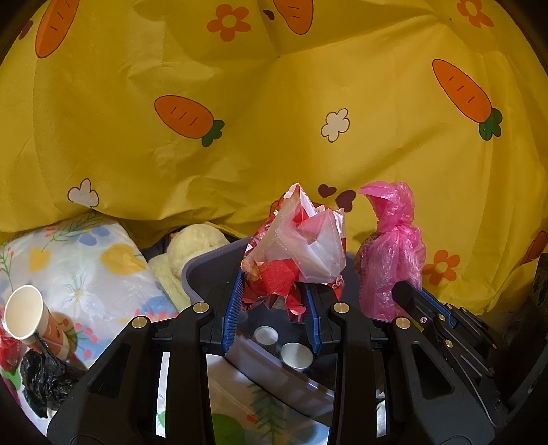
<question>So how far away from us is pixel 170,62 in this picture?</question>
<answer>27.3 centimetres, roughly.</answer>
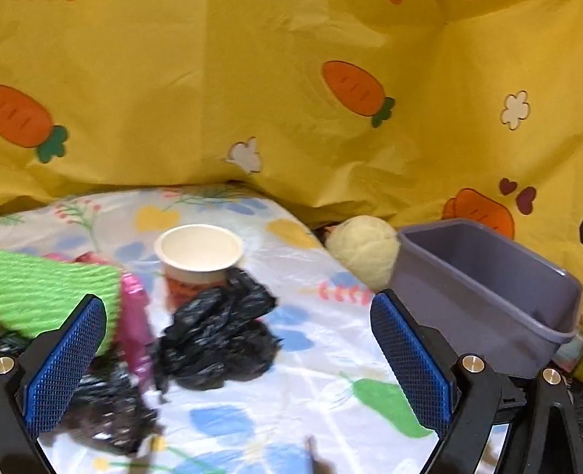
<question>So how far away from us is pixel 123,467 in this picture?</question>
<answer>15.6 centimetres, roughly.</answer>
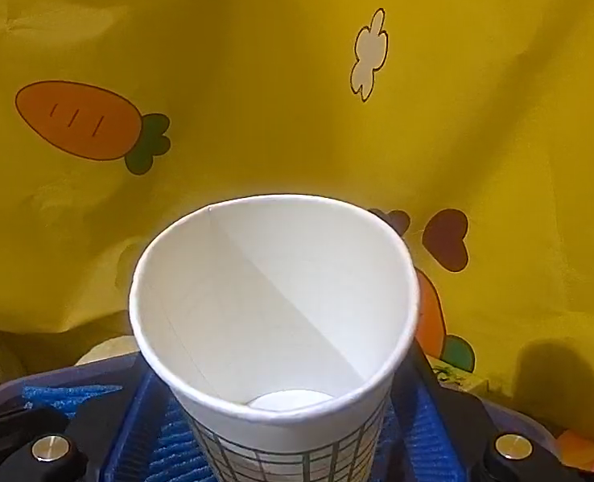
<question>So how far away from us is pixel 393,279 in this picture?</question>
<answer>11.1 centimetres, roughly.</answer>
